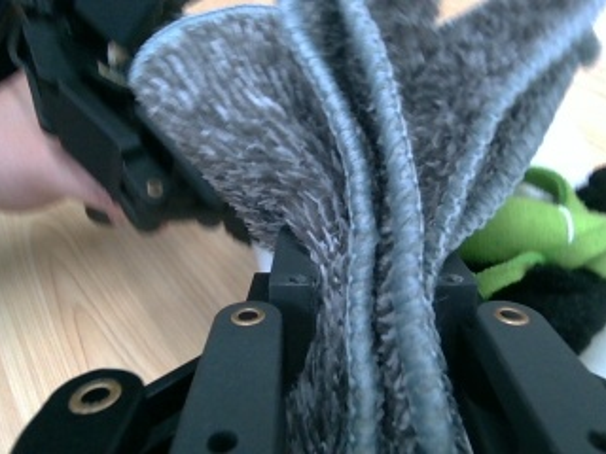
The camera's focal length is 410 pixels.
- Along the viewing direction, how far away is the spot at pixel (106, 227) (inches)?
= 10.9
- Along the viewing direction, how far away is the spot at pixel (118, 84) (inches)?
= 5.9
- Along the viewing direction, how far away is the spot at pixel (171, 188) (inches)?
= 4.9
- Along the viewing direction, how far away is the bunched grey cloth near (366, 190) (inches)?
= 3.0
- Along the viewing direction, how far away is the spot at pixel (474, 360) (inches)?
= 2.7
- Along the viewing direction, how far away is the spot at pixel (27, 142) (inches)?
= 6.9
